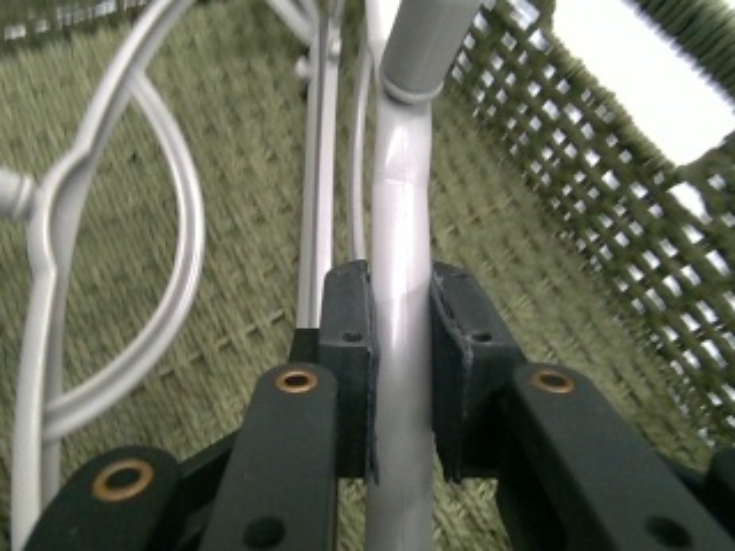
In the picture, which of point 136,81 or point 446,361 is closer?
point 446,361

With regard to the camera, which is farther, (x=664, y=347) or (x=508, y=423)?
(x=664, y=347)

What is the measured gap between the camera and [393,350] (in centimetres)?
9.4

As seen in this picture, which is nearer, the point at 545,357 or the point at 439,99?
the point at 545,357

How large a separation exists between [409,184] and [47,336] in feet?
0.33

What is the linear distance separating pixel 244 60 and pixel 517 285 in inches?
6.86

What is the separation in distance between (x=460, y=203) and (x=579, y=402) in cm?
17.9

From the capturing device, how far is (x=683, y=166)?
0.18 metres

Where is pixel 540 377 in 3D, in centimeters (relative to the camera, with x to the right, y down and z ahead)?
(2.6, 1.5, 7.5)

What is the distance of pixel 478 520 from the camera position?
0.616 ft

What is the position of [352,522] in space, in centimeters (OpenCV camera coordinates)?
(-0.6, 9.8, 19.7)

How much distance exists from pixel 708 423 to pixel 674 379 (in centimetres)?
2.1

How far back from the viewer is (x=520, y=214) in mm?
242

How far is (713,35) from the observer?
150 mm

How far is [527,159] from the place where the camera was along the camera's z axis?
240mm

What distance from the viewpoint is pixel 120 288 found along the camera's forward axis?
196mm

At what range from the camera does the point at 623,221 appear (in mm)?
209
